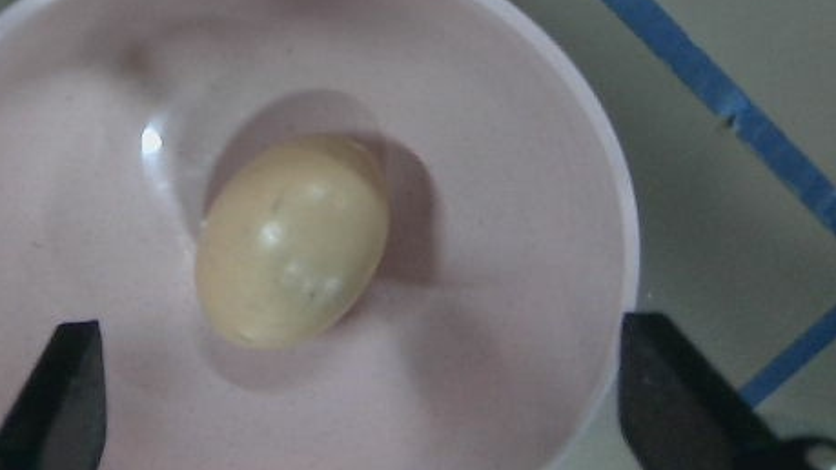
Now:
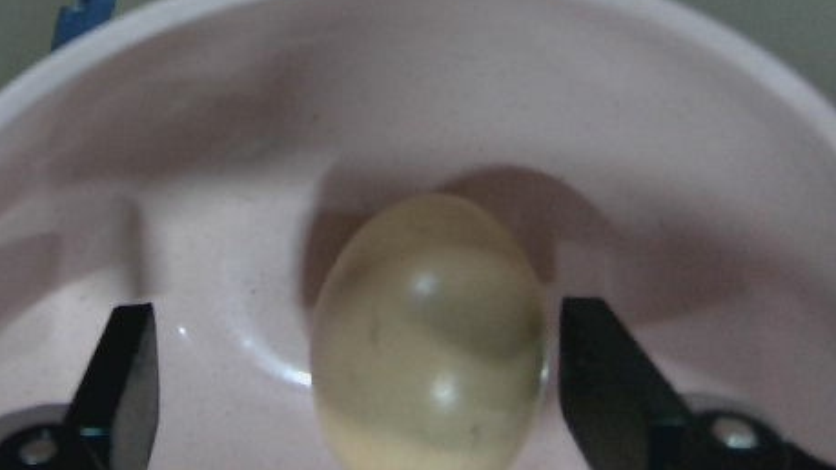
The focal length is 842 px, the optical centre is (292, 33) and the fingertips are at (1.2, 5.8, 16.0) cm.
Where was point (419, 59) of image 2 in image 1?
[380, 43]
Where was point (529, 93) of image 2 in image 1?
[438, 100]
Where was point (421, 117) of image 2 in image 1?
[359, 83]
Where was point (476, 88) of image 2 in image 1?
[406, 80]
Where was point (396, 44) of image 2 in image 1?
[371, 26]
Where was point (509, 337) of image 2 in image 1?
[356, 251]
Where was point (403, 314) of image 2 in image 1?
[301, 203]
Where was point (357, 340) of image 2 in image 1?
[260, 206]
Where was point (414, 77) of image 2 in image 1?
[370, 53]
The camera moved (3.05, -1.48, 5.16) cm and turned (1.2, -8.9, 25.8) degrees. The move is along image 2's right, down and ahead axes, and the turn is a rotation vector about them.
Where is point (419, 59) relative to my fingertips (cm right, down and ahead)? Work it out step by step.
Same point in image 1: (380, 43)
Lens distortion: small
Without the rotation = (380, 43) rotated by (-1.2, 8.9, -25.8) degrees = (510, -9)
Disparity in x = 510 − 419 = 91 px
Pixels from centre = 510 − 292 = 218 px
Depth = (focal length × move right − pixels from centre × move ahead) ÷ disparity = (842 × 3.05 − 218 × 5.16) ÷ 91 = (2568.1 − 1124.88) ÷ 91 = 1443.22 ÷ 91 = 15.9 cm
Right of the camera = (x − centre x) × depth ÷ focal length = (419 − 292) × 15.9 ÷ 842 = 2.4 cm
Down from the camera = (y − centre y) × depth ÷ focal length = (59 − 33) × 15.9 ÷ 842 = 0.5 cm
From the fingertips = (right, down, depth) − fingertips = (2.4, 0.5, 15.9) − (1.2, 5.8, 16.0) = (1.2, -5.3, -0.1) cm
Would closing now pinch that exact spot? no
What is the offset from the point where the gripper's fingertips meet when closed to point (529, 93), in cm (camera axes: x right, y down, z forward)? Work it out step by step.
Same point in image 1: (438, 100)
Lens distortion: small
Without the rotation = (438, 100) rotated by (-1.2, 8.9, -25.8) degrees = (593, 17)
Disparity in y = 17 − 93 = -76 px
Pixels from centre = 17 − 33 = -16 px
Depth = (focal length × move down − pixels from centre × move ahead) ÷ disparity = (842 × (-1.48) − (-16) × 5.16) ÷ (-76) = (-1246.16 − (-82.56)) ÷ (-76) = -1163.6 ÷ (-76) = 15.3 cm
Right of the camera = (x − centre x) × depth ÷ focal length = (529 − 292) × 15.3 ÷ 842 = 4.3 cm
Down from the camera = (y − centre y) × depth ÷ focal length = (93 − 33) × 15.3 ÷ 842 = 1.1 cm
From the fingertips = (right, down, depth) − fingertips = (4.3, 1.1, 15.3) − (1.2, 5.8, 16.0) = (3.1, -4.7, -0.7) cm
Would closing now pinch that exact spot? no
